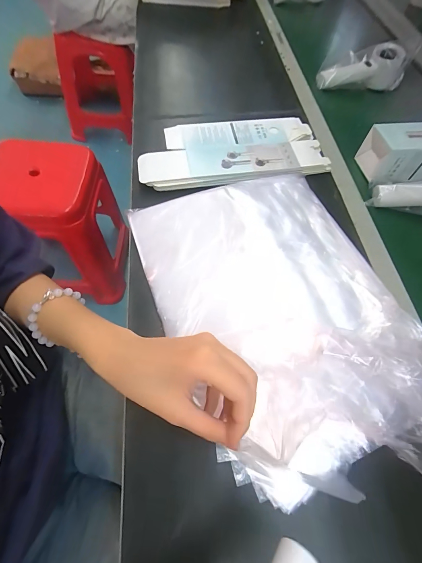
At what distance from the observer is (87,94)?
48.71 inches

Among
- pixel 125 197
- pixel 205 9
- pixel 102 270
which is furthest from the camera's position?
pixel 125 197

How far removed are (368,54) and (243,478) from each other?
28.86 inches

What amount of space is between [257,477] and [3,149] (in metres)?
0.939

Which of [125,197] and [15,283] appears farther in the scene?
[125,197]

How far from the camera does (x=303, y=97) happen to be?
547mm

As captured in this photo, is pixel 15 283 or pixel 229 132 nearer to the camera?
pixel 15 283

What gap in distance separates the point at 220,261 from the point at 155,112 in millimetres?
317

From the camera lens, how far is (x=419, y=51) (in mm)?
527

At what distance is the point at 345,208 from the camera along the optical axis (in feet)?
1.324

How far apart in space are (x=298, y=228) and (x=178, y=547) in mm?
348

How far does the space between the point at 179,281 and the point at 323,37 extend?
35.21 inches

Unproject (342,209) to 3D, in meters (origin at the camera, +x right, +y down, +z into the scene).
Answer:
(0.187, -0.102, 0.401)

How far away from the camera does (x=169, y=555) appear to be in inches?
9.72

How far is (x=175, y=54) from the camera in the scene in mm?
597

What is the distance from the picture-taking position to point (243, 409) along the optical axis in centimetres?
20.8

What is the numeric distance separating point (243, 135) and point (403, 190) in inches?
9.67

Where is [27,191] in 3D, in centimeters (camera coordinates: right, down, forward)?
(-47.6, -23.3, 73.3)

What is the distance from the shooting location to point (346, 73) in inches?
21.25

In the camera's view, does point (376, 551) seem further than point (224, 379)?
Yes

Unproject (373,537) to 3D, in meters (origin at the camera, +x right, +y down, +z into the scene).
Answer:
(0.154, 0.241, 0.266)

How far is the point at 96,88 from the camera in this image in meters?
1.241

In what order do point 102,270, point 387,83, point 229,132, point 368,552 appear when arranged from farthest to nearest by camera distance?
point 102,270 → point 387,83 → point 229,132 → point 368,552
